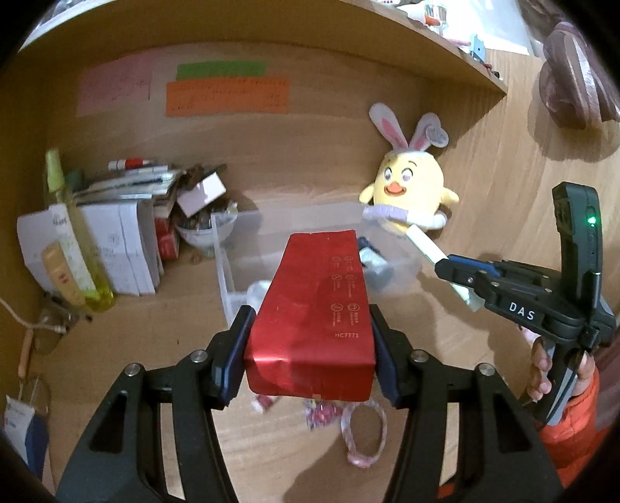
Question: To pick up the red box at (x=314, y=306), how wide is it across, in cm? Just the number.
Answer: 5.3

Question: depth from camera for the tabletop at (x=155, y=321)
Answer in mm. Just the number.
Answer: 238

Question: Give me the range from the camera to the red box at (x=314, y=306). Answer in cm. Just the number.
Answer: 11.1

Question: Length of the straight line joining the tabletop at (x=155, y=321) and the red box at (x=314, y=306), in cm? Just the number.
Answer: 23.8

